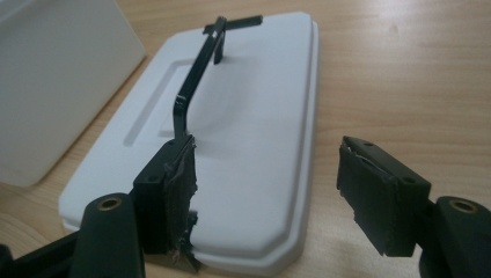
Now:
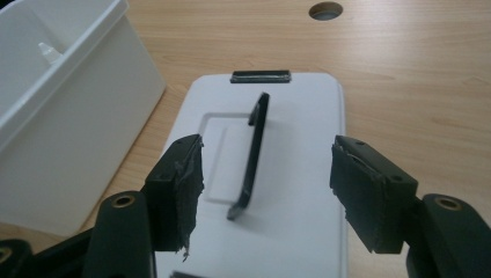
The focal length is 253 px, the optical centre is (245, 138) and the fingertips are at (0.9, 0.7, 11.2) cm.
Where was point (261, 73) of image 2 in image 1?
[233, 22]
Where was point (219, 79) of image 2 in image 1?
[191, 33]
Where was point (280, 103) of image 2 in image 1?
[249, 41]
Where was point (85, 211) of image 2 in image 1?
[45, 164]
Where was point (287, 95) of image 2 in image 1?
[257, 35]
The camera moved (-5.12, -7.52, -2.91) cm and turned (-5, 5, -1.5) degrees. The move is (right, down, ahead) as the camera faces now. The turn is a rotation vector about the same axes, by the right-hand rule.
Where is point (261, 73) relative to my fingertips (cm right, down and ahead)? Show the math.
Match in image 1: (233, 22)
Lens distortion: small
Corrected for the turn = (233, 22) rotated by (5, -5, 1.5) degrees = (213, -8)
Parallax in y = -8 - 73 = -81 px
Pixels from centre = -8 - 138 = -146 px
Depth = (focal length * move down - pixels from centre * move ahead) / parallax = (253 * (-7.52) - (-146) * (-2.91)) / (-81) = (-1902.56 - 424.86) / (-81) = -2327.42 / (-81) = 28.7 cm
Right of the camera = (x - centre x) * depth / focal length = (261 - 245) * 28.7 / 253 = 1.8 cm
Down from the camera = (y - centre y) * depth / focal length = (73 - 138) * 28.7 / 253 = -7.4 cm
Offset = (right, down, depth) - fingertips = (1.8, -7.4, 28.7) - (0.9, 0.7, 11.2) = (0.9, -8.1, 17.5) cm
Would the fingertips close on that exact spot? no
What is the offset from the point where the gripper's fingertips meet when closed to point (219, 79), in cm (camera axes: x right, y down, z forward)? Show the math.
Match in image 1: (191, 33)
Lens distortion: small
Corrected for the turn = (191, 33) rotated by (5, -5, 1.5) degrees = (168, 1)
Parallax in y = 1 - 79 = -78 px
Pixels from centre = 1 - 138 = -137 px
Depth = (focal length * move down - pixels from centre * move ahead) / parallax = (253 * (-7.52) - (-137) * (-2.91)) / (-78) = (-1902.56 - 398.67) / (-78) = -2301.23 / (-78) = 29.5 cm
Right of the camera = (x - centre x) * depth / focal length = (219 - 245) * 29.5 / 253 = -3.0 cm
Down from the camera = (y - centre y) * depth / focal length = (79 - 138) * 29.5 / 253 = -6.9 cm
Offset = (right, down, depth) - fingertips = (-3.0, -6.9, 29.5) - (0.9, 0.7, 11.2) = (-3.9, -7.6, 18.3) cm
Would the fingertips close on that exact spot? no
